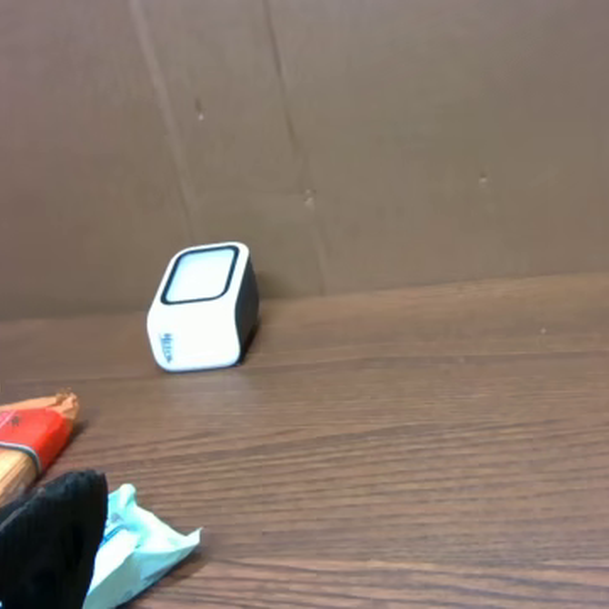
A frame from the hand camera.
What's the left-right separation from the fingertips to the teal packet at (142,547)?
Left: 124 mm.
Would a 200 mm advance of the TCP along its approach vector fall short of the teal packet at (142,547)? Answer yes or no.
No.
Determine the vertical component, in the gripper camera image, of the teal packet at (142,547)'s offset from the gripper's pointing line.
Down: 177 mm.
